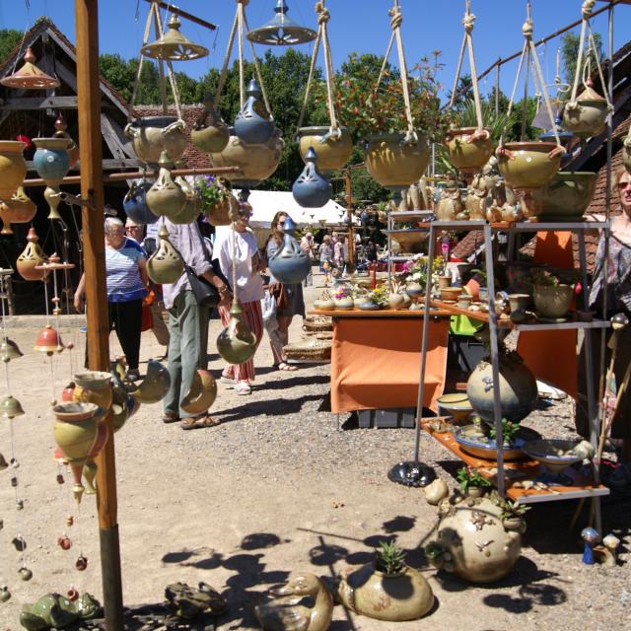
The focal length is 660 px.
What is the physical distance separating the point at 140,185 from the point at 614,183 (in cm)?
253

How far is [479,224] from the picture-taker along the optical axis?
10.4 ft

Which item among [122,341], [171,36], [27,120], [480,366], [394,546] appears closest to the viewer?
[171,36]

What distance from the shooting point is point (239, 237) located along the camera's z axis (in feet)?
16.2

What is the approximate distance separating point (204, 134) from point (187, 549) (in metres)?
2.05

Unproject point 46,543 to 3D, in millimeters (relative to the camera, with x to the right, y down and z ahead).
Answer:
(-1317, 1119, 3238)

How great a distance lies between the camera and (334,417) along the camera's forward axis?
17.3 ft

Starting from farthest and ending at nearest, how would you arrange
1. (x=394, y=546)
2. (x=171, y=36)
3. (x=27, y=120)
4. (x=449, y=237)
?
(x=27, y=120) → (x=449, y=237) → (x=394, y=546) → (x=171, y=36)

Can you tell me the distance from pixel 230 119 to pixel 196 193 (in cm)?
1707

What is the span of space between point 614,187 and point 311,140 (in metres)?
2.03

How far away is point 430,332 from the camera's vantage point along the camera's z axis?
484 centimetres

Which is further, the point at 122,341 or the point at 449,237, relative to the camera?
the point at 449,237

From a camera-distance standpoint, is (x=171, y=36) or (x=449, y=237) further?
(x=449, y=237)

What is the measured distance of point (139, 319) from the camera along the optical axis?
5.47 m

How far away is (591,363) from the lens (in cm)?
317

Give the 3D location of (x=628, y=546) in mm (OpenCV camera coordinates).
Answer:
(1497, 1106, 3160)

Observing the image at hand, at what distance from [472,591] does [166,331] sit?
18.6 feet

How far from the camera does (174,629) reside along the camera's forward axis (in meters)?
2.50

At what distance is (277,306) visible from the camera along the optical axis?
696 centimetres

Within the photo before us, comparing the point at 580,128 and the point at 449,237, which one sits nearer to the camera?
the point at 580,128

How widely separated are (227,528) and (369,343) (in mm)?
1890

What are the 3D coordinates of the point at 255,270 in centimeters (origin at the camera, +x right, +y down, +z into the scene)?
(-48, -36, 536)

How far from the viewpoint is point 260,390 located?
20.4ft
